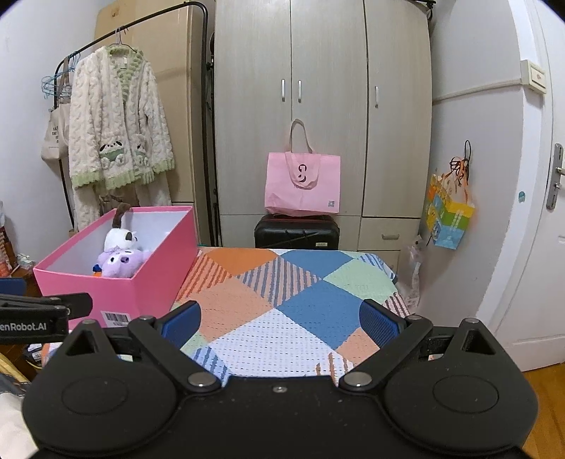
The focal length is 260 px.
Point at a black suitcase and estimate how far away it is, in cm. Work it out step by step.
Location: (275, 231)
Edge pixels: (254, 231), (339, 232)
Span in the image = √((339 - 254)² + (232 - 231)²) = 85 px
Actual span ≈ 35.1 cm
Depth = focal length × actual span / span in the image = 260 × 35.1 / 85 = 107.4 cm
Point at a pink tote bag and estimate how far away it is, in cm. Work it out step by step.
Location: (303, 182)
Edge pixels: (267, 165), (340, 170)
Span in the image = √((340 - 267)² + (170 - 165)²) = 73 px
Actual span ≈ 31.1 cm
Depth = focal length × actual span / span in the image = 260 × 31.1 / 73 = 110.8 cm
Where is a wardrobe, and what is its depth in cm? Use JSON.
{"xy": [348, 67], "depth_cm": 95.9}
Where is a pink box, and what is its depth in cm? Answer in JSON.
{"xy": [173, 231], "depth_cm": 40.7}
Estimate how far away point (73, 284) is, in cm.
26.9
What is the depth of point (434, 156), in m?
1.09
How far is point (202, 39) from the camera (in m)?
1.04
